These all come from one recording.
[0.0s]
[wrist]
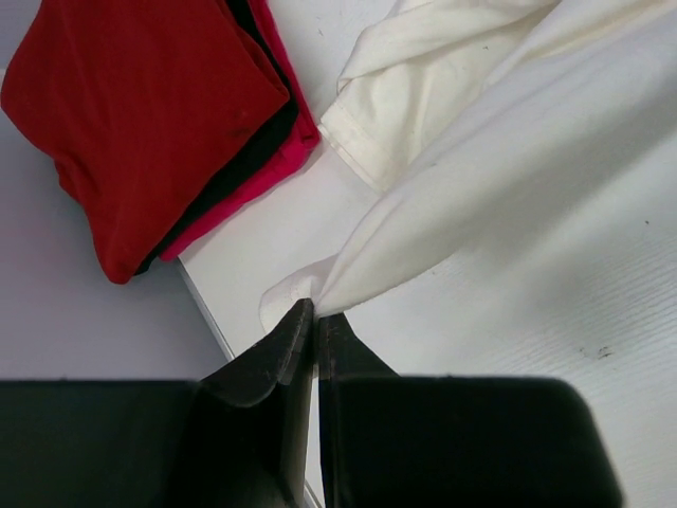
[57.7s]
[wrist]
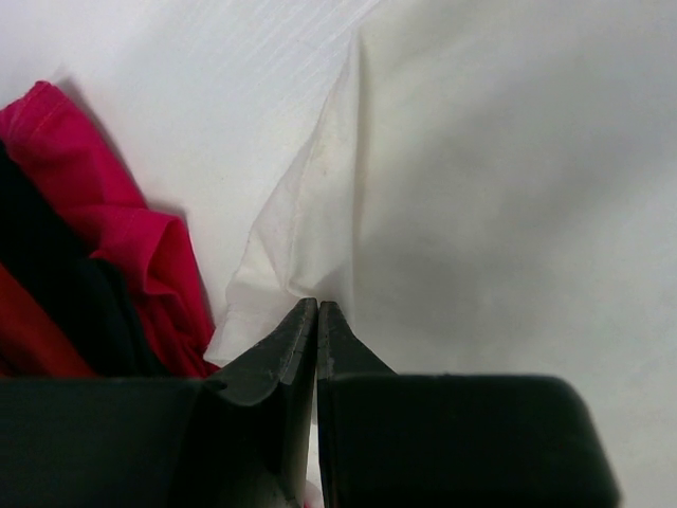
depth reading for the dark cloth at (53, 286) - 15.1 centimeters.
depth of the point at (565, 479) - 3.0 centimeters.
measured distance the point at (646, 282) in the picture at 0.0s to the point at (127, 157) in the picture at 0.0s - 40.2 centimeters.
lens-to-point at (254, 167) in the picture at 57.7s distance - 15.1 centimeters.
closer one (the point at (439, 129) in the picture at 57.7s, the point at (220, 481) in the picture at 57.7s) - The point at (220, 481) in the picture at 57.7s.
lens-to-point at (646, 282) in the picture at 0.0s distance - 24.5 centimeters.
